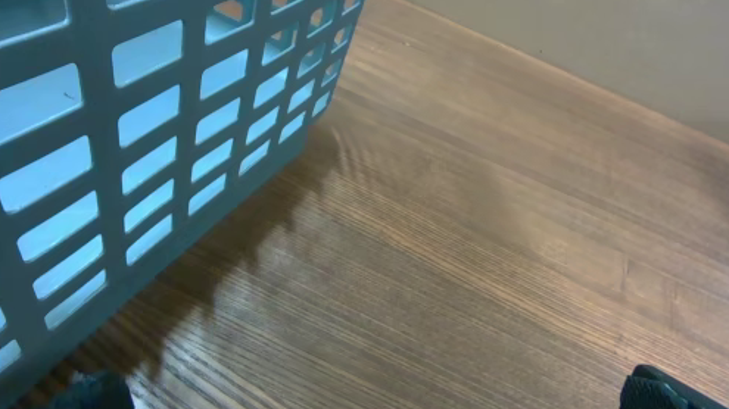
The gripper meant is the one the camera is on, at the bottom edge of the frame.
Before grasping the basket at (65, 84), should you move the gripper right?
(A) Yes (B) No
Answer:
B
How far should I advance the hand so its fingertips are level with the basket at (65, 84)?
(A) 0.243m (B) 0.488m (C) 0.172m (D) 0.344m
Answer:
A
